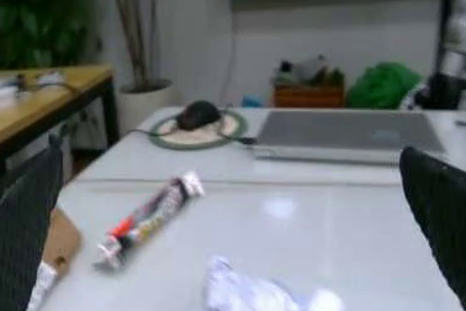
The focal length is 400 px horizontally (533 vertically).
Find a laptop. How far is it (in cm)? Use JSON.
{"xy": [334, 136], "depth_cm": 71.2}
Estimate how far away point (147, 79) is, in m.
2.71
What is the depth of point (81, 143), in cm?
316.7
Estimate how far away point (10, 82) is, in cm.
158.7
